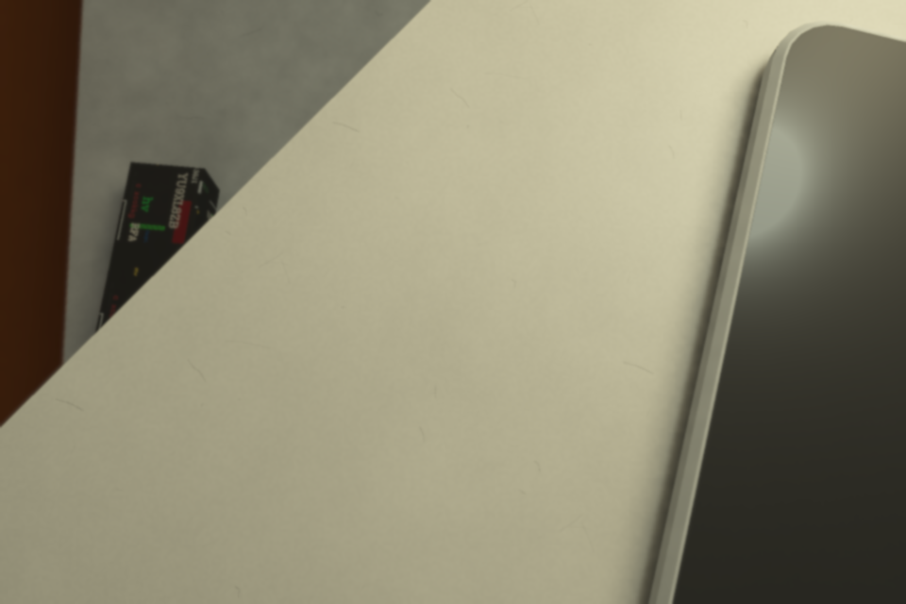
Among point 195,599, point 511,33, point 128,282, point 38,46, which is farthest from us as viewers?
point 38,46

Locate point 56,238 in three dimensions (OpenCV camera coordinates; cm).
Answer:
(-43.4, -7.0, 95.1)

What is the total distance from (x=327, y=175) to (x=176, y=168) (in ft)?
1.252

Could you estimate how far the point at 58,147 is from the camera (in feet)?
3.190

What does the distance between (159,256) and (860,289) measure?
1.393ft

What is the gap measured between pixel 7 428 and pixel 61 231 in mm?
898

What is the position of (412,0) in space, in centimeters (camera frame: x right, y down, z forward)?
(-2.7, -20.2, 58.1)

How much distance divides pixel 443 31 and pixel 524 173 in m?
0.033

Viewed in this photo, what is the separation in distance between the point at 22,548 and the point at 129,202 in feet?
1.291

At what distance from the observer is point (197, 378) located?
15.1 cm

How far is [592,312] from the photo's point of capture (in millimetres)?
154

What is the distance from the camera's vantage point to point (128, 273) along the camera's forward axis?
495mm

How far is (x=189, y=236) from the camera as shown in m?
0.501

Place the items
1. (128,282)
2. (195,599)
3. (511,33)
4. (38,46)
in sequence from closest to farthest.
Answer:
(195,599) → (511,33) → (128,282) → (38,46)

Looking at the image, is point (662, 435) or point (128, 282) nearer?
point (662, 435)

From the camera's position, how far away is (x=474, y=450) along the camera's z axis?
0.147m

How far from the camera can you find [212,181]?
20.84 inches

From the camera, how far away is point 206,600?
141 millimetres

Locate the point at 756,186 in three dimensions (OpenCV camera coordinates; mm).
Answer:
(53, -20, 151)

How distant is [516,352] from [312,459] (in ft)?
0.129

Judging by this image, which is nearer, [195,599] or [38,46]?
[195,599]

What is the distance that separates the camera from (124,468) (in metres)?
0.147
